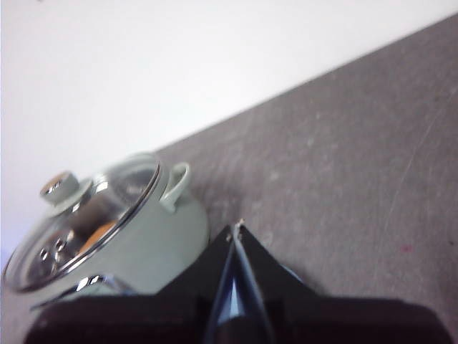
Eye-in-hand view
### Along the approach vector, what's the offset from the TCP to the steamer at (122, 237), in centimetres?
18

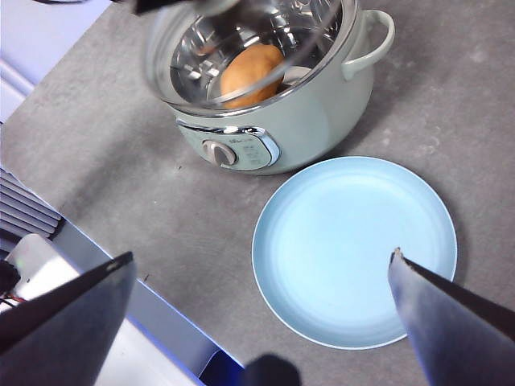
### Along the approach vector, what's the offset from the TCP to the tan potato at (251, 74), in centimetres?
31

